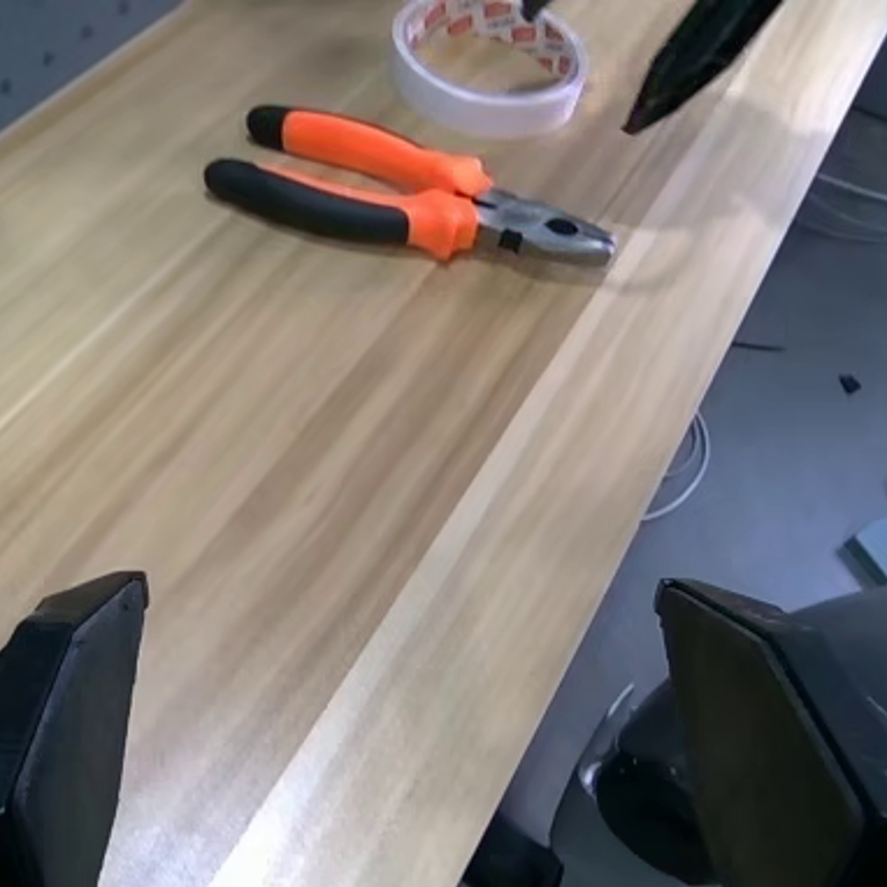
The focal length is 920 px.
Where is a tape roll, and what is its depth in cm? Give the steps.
Location: (467, 110)
Edges: (393, 69), (588, 69)
Size in pixels = 588 - 393 = 195 px
Physical size ≈ 8.6 cm
Depth = focal length * physical size / size in pixels = 920 * 8.6 / 195 = 40.6 cm
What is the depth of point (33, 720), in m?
0.09
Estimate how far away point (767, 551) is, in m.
1.01
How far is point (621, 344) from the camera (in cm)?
33.1
